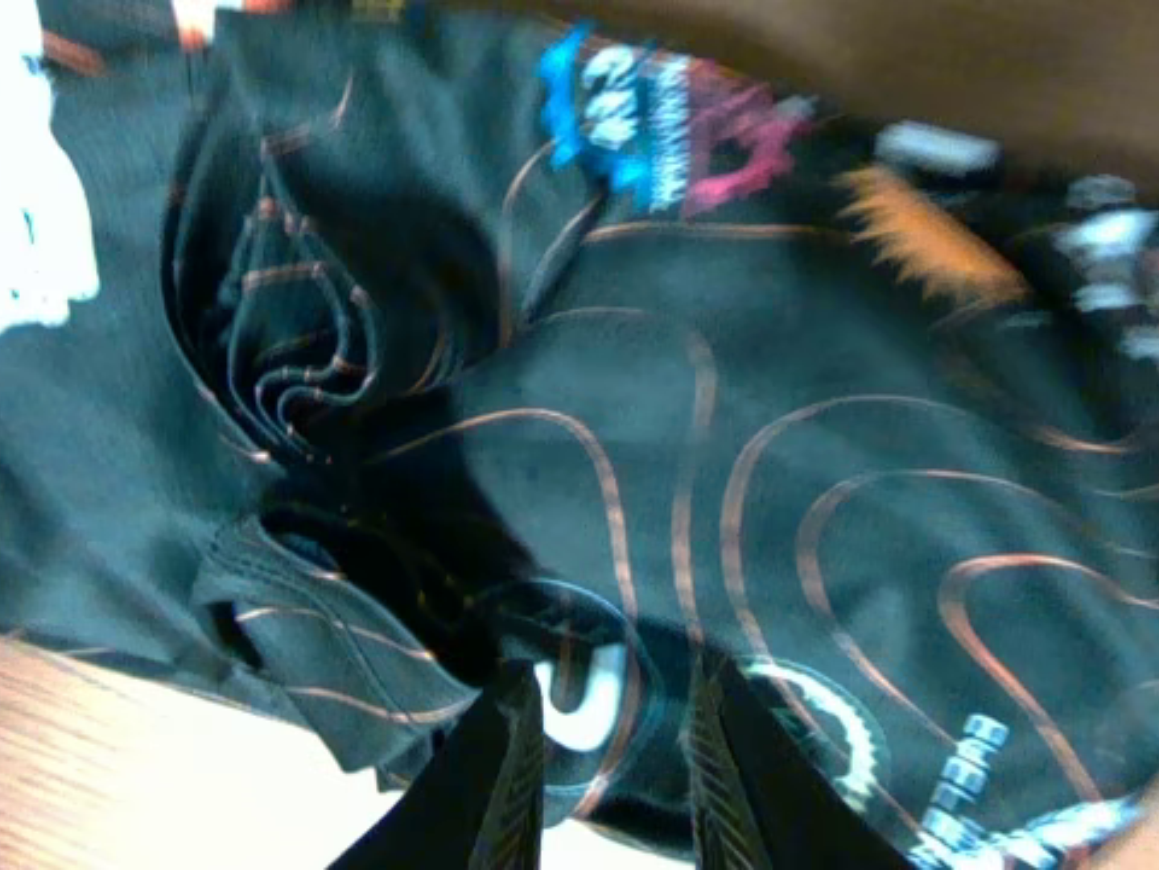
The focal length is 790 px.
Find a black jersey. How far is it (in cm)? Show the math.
Pixel: (604, 366)
Edge pixels: (499, 670), (674, 54)
Size in the image = √((674 − 499)² + (670 − 54)²) = 640 px
Actual size ≈ 11.8 cm
Depth = focal length × actual size ÷ size in the image = 790 × 11.8 ÷ 640 = 14.6 cm
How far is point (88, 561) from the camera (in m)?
0.163
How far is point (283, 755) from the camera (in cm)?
21.1
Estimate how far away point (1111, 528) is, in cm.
14.3
